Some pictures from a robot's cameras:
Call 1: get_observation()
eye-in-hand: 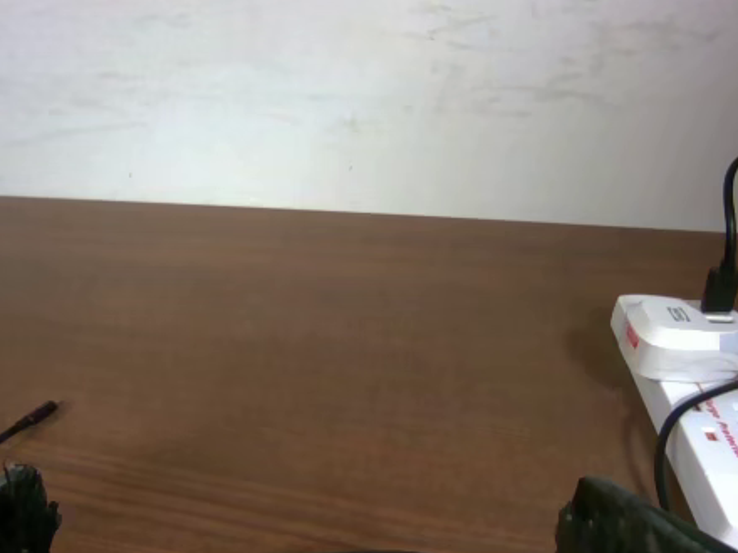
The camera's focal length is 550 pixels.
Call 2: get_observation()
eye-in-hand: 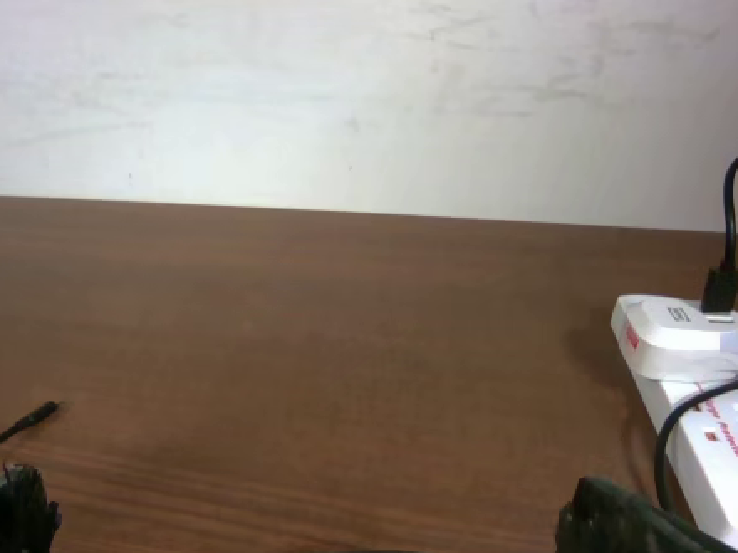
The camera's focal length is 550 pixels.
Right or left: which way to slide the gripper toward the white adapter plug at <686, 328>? Right, I think.
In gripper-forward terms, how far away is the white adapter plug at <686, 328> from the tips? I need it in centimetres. 21.2 centimetres or so.
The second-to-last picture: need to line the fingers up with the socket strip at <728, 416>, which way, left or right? I'd say right.
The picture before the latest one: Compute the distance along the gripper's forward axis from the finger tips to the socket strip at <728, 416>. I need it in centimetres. The socket strip at <728, 416>: 17.4 centimetres.
